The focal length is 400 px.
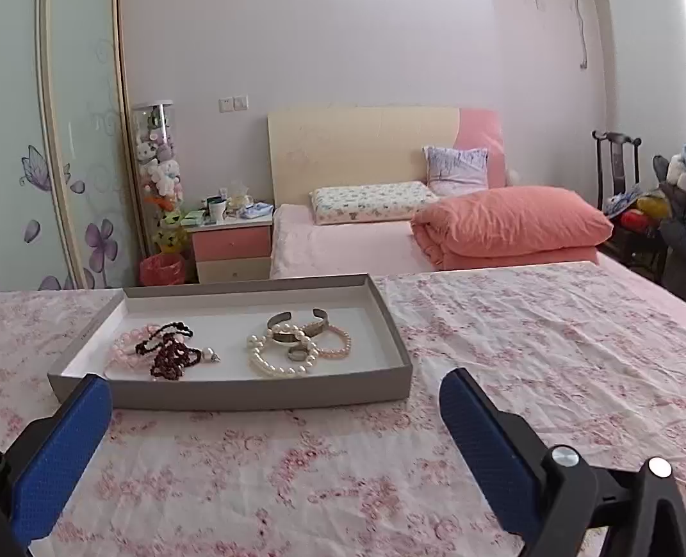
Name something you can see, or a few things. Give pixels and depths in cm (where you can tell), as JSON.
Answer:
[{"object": "metal cuffs", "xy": [317, 329], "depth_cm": 40.9}, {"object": "grey tray", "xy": [227, 392], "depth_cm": 29.3}, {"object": "pearl bracelet", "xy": [280, 361]}]

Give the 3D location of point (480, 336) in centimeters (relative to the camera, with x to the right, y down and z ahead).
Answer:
(14.9, 6.2, 40.7)

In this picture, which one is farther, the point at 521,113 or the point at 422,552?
the point at 521,113

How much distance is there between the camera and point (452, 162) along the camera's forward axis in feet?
7.188

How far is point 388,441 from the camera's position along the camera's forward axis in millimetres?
276

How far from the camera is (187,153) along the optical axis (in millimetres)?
2171

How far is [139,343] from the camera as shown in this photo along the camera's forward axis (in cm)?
38.8

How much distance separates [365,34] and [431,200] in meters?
1.100

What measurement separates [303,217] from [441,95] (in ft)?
3.938

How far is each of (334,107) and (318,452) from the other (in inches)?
88.03

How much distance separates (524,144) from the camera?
242.8 cm

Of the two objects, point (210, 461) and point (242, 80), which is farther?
point (242, 80)

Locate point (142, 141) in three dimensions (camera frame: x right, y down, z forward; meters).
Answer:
(-1.108, -0.774, 1.921)

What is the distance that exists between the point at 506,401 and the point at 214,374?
0.868 ft

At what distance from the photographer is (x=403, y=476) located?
24.4cm

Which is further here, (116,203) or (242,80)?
(242,80)

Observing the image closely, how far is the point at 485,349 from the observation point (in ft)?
1.259

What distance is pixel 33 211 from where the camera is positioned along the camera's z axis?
118.0cm
